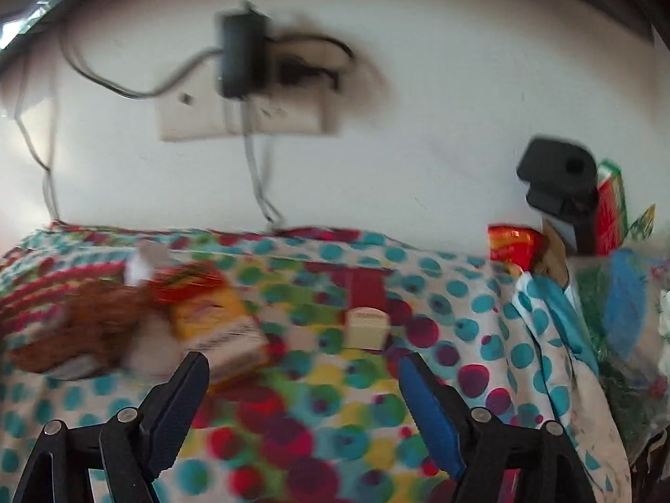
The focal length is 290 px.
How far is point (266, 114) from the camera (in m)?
0.223
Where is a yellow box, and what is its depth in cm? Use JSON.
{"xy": [220, 327], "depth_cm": 18.8}
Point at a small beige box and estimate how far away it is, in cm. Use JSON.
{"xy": [367, 329], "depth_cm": 19.2}
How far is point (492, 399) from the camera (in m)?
0.159
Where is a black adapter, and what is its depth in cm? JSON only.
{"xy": [241, 55], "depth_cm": 15.3}
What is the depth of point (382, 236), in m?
0.298
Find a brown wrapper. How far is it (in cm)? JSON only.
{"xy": [84, 327], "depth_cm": 13.7}
